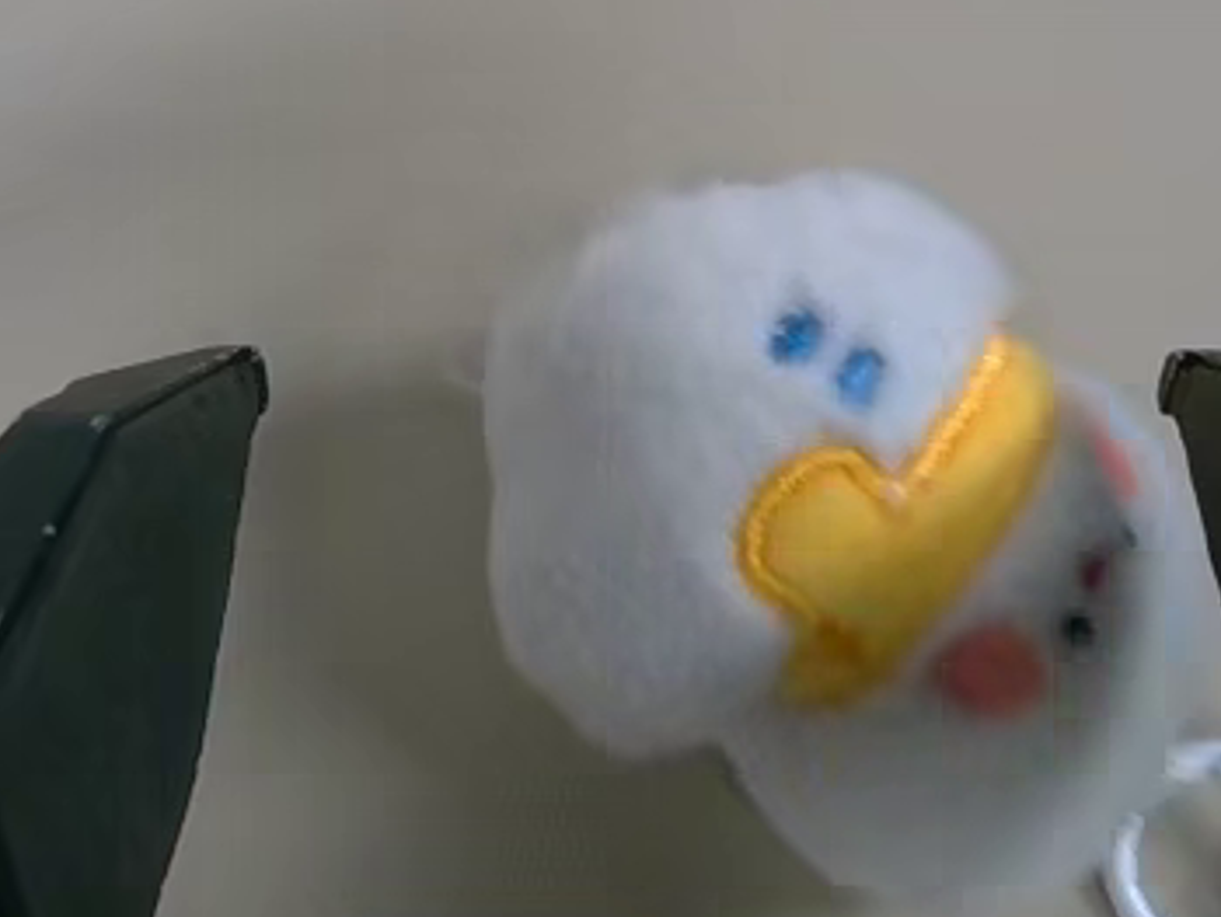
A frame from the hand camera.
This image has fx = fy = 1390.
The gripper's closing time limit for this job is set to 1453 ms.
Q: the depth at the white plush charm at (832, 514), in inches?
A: 4.2 in
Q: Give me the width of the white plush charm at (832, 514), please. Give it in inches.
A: 2.5 in
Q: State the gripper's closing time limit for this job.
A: 1453 ms
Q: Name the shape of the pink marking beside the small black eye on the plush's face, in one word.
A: Circle
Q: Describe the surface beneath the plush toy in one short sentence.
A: It is a plain, smooth, light grey or off-white surface.
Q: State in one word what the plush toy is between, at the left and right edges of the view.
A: Jaws
